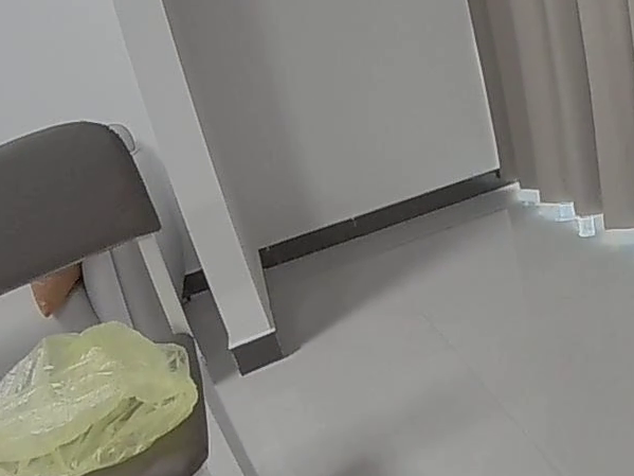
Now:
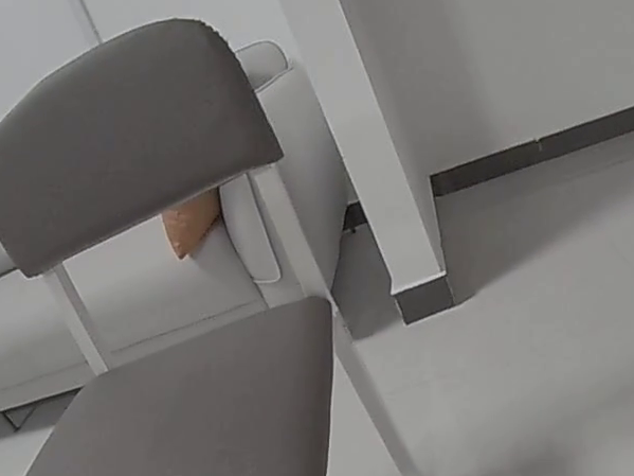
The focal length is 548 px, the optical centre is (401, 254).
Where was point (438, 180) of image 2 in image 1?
[267, 253]
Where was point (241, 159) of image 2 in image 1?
[133, 228]
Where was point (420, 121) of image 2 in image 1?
[252, 200]
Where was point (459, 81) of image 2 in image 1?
[286, 166]
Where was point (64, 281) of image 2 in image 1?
out of view
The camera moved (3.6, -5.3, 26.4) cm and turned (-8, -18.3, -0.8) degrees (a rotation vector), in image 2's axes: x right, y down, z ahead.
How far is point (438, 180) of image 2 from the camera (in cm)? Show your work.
Match in image 1: (267, 253)
Lens distortion: small
With the camera's turn undone = (267, 253) rotated by (8, 18.3, 0.8) degrees = (445, 176)
Parallax in x = 445 − 438 = 7 px, too small to triangulate
Estimated depth ≈ 197.6 cm
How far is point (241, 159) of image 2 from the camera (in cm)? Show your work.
Match in image 1: (133, 228)
Lens distortion: too large to triangulate
Estimated depth ≈ 60.0 cm
